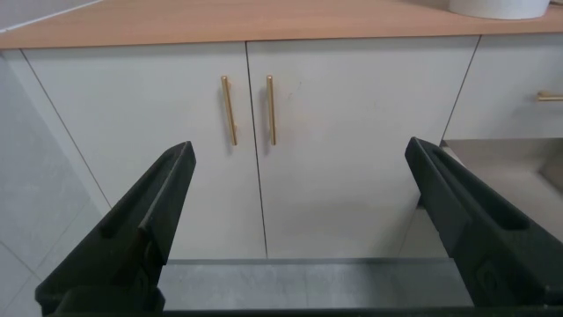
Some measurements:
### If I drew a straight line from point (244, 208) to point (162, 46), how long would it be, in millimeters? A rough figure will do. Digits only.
414

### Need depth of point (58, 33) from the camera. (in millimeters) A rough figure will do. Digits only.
488

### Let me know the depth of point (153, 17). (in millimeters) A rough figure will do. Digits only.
579

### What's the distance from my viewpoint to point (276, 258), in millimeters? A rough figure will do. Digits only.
870

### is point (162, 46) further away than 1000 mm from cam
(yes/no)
no

